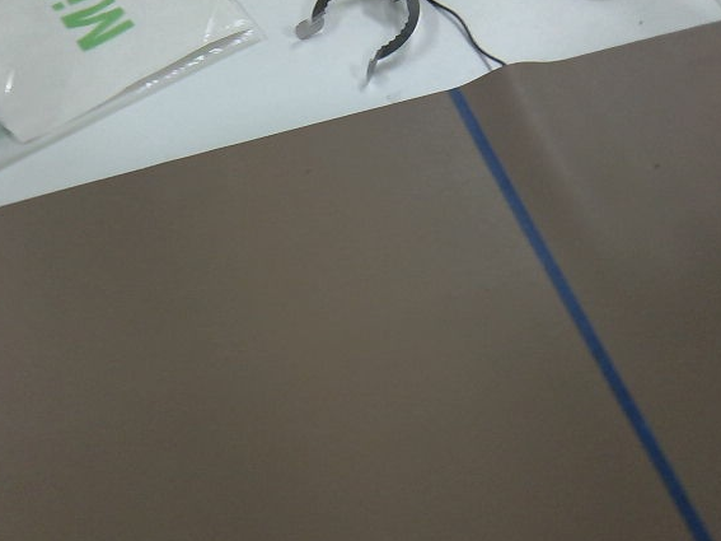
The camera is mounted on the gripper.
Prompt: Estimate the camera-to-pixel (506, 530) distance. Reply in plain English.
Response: Estimated at 33.6 cm.

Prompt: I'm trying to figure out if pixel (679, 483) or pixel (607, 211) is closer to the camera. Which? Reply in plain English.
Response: Going with pixel (679, 483).

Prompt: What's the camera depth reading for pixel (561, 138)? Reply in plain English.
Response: Around 45.9 cm.

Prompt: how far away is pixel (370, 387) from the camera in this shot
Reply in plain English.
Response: 36.2 cm.

